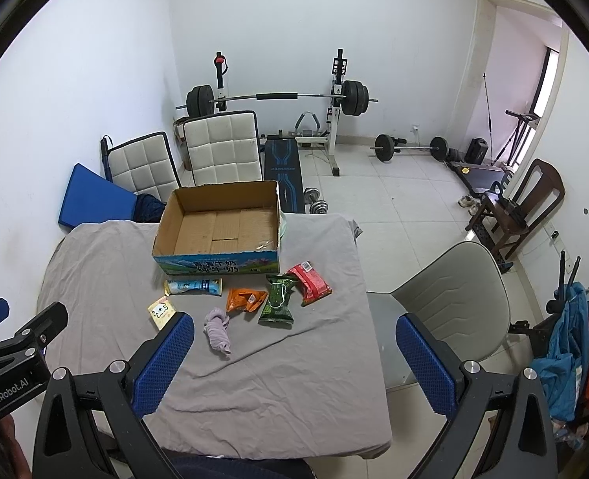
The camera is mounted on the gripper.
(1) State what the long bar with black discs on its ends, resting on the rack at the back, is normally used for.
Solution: Weightlifting
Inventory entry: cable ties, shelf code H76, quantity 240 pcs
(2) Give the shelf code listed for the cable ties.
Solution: H76
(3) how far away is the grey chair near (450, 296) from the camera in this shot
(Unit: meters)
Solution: 0.66 m
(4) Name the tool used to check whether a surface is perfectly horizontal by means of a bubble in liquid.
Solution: Spirit level
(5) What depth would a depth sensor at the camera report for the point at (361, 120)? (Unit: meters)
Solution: 2.25 m
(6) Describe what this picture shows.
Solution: Black robot arms with blue pads reach over a cloth-covered table holding an open cardboard box and several small packets, in a white-walled room with chairs and exercise equipment.
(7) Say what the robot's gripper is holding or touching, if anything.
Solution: Nothing
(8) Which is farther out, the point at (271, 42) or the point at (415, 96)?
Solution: the point at (415, 96)
